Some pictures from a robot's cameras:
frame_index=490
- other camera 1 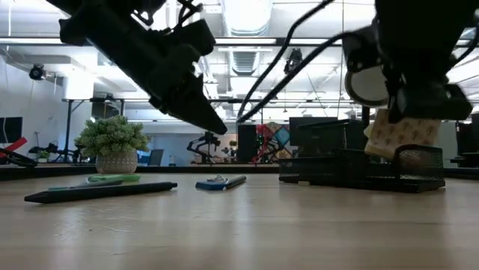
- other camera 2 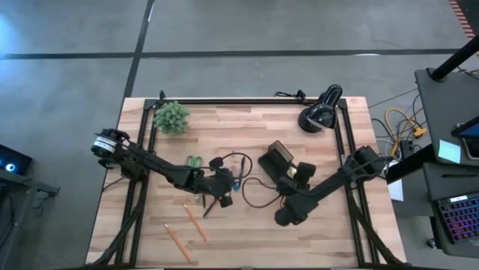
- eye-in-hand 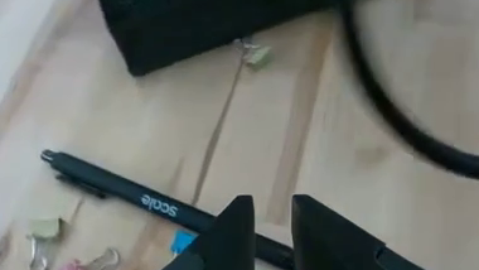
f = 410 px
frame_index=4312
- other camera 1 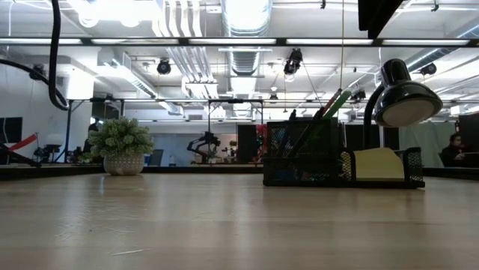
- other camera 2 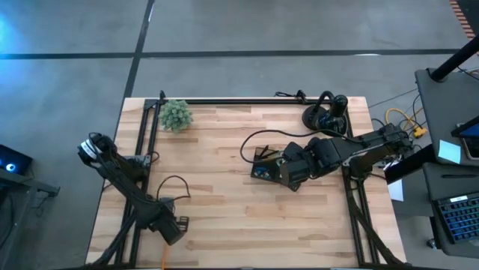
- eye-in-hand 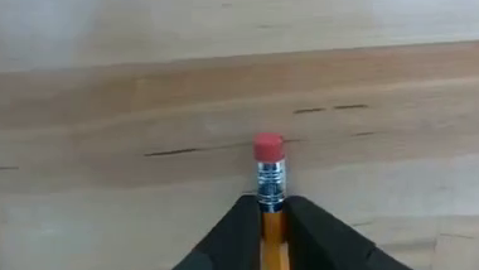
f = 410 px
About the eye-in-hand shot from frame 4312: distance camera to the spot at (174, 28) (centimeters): 9.2
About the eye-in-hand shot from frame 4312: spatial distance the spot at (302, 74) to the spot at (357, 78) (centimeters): 1.2
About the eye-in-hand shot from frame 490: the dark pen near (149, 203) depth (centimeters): 18.5
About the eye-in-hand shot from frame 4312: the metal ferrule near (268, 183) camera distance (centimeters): 10.0
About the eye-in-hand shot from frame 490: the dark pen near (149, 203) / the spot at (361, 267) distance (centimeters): 13.3
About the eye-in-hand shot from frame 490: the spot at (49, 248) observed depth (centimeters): 18.7
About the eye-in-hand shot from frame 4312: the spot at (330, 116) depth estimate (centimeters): 9.6
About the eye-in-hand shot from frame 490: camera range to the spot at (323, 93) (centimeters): 21.6
